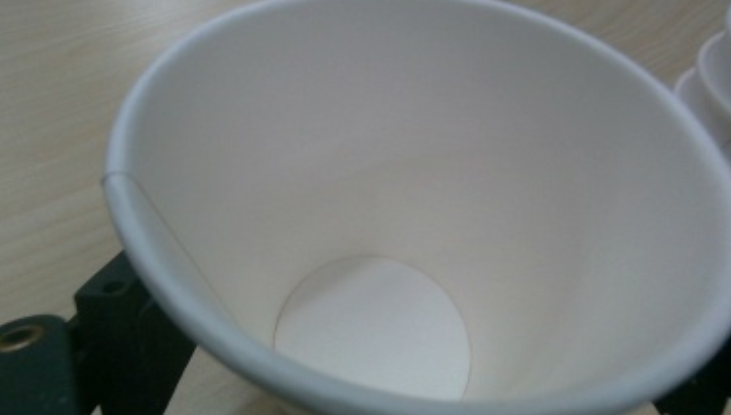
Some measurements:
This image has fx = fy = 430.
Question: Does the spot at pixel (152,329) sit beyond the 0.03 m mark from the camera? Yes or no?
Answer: yes

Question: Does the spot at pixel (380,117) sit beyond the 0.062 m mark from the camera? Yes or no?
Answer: yes

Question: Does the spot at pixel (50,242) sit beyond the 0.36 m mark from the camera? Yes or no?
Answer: no

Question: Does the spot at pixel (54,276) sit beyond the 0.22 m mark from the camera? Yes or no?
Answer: no

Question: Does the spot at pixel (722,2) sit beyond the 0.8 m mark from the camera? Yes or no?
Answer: no

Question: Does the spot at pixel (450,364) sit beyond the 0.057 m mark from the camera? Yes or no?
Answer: yes

